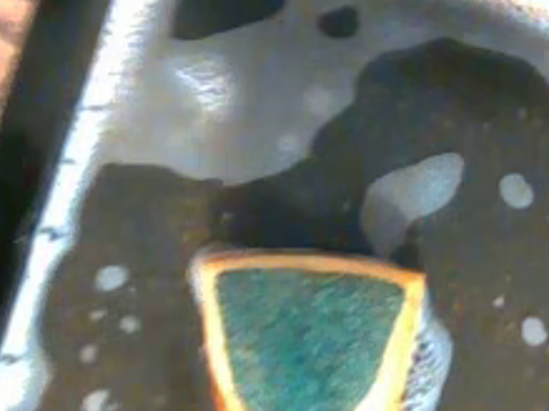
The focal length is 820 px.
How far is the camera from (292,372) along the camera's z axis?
0.19 metres

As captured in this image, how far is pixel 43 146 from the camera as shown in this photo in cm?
21.6

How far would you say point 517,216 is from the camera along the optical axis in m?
0.22

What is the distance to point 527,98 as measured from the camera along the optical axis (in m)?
0.22

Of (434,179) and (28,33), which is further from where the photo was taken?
(434,179)

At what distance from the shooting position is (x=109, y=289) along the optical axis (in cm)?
21.9

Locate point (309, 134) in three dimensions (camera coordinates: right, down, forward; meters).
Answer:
(0.010, -0.019, 0.223)

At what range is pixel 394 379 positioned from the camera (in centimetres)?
19.4

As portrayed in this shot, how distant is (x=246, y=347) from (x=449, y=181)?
0.242 feet

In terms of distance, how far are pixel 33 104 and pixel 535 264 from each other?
0.14 metres

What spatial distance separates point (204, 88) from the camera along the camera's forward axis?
0.733 feet

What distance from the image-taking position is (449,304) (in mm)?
219

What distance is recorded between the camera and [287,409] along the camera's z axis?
0.19m

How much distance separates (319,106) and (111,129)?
0.06 meters

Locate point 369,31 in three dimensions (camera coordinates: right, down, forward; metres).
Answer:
(0.026, -0.047, 0.224)

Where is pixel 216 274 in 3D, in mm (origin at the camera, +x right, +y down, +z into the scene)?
(-14, 17, 195)

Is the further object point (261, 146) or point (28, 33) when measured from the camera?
point (261, 146)

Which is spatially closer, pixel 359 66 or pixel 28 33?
pixel 28 33

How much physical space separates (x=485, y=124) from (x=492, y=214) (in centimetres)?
2.5

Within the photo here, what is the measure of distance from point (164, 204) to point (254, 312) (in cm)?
4.5

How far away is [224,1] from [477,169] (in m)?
0.08
